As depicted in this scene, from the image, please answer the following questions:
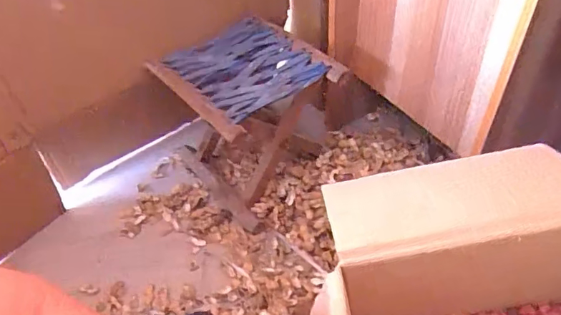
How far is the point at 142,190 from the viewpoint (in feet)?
3.126

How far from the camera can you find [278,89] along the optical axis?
747mm

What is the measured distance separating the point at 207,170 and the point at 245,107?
0.873ft

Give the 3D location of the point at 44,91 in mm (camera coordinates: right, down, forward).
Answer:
(-375, -104, 750)

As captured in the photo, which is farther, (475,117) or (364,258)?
(475,117)

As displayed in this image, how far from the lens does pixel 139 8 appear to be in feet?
3.984

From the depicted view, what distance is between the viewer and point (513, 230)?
0.346 metres

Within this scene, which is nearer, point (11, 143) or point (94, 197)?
point (11, 143)

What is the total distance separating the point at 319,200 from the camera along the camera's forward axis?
32.33 inches

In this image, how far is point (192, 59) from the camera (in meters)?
0.818

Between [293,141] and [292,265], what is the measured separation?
23.9 cm

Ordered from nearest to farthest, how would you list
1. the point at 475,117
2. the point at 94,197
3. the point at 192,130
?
the point at 475,117
the point at 94,197
the point at 192,130

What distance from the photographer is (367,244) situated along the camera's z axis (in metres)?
0.353

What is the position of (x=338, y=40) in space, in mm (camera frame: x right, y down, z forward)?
(104, -211, 854)

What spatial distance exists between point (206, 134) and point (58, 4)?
384 millimetres

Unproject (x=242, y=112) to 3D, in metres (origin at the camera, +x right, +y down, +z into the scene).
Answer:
(-0.056, -0.067, 0.710)

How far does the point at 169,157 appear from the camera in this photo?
3.285ft

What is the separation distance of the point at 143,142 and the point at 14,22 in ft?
1.372

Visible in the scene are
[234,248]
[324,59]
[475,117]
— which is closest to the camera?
[475,117]

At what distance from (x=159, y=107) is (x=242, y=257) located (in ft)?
1.093

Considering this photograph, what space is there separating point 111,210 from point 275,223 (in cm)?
32.6

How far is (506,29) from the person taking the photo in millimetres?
596

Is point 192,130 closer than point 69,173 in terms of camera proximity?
No
